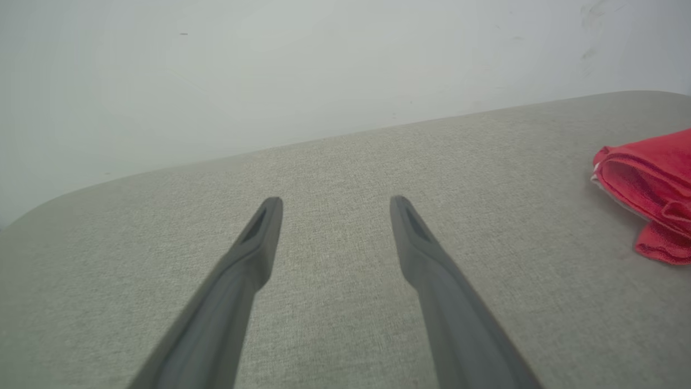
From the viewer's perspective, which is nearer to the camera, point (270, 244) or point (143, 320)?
point (270, 244)

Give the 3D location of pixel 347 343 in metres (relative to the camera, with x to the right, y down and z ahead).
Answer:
(0.001, 0.087, 0.160)

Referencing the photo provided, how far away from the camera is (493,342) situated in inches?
2.16

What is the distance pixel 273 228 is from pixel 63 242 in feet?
1.097

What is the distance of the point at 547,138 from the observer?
31.4 centimetres

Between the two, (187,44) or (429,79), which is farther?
(429,79)

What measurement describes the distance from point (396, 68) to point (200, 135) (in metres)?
0.433

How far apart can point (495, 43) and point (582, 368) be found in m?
0.612

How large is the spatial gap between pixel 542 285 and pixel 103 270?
34.4 cm

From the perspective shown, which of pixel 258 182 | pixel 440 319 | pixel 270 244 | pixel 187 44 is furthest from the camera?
pixel 187 44

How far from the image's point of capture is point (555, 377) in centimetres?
13.5

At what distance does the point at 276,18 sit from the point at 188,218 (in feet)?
1.282

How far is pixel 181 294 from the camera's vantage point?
0.201m

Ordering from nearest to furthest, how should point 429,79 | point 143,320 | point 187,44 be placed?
point 143,320 → point 187,44 → point 429,79

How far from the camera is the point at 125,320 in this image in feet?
0.617

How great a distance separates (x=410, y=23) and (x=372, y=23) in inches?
2.89

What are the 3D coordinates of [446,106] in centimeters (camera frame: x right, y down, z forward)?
(23.2, -20.2, 61.1)

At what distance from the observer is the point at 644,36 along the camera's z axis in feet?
1.903

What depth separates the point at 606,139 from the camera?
0.979 ft

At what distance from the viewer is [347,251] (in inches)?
8.37

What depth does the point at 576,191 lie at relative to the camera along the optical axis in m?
0.232

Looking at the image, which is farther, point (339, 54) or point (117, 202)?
point (339, 54)

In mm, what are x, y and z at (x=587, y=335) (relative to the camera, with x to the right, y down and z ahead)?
(136, 80, 146)
